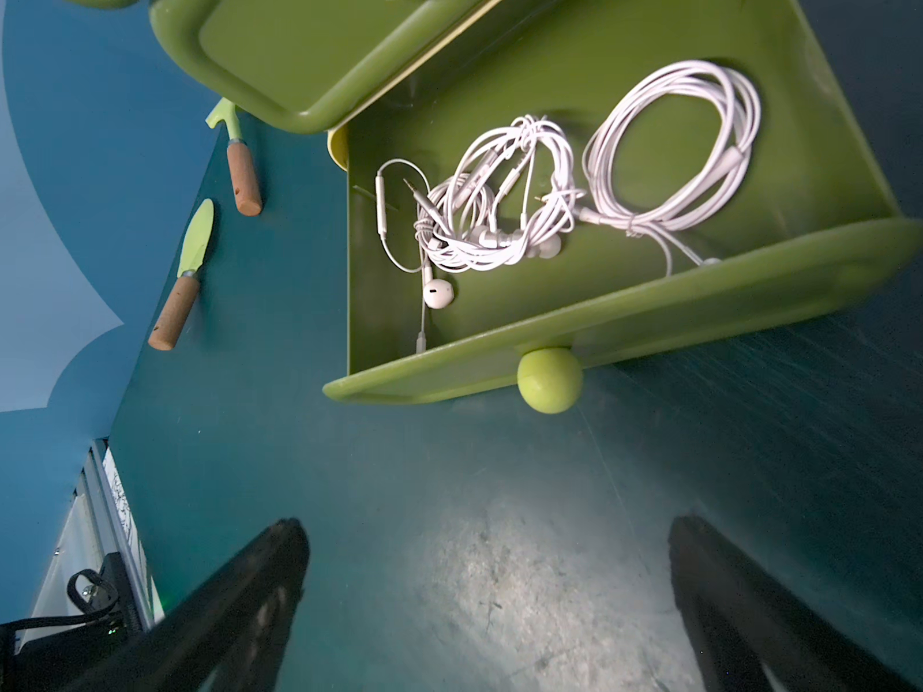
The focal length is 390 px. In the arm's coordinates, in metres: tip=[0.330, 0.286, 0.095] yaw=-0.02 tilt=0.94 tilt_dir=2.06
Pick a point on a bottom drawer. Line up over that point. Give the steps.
Bottom drawer: at (821, 151)
Spot straight below the gripper: (589, 516)
Error right in the image ≈ 0.094 m
Error up in the image ≈ 0.109 m
Image right, in the arm's axes = (cos(yaw), sin(yaw)) = (cos(-0.02), sin(-0.02)) = (1.000, -0.020)
Image up, in the arm's axes = (-sin(yaw), cos(yaw)) = (0.020, 1.000)
Move = error right × image right + error up × image up = 0.094 × (1.000, -0.020) + 0.109 × (0.020, 1.000) = (0.096, 0.107) m
Goal = tip + move = (0.330, 0.286) + (0.096, 0.107) = (0.426, 0.393) m
Distance to move = √(0.096² + 0.107²) = 0.144 m
Already lined up (within 0.02 m)? 0.144 ≥ 0.02, so no
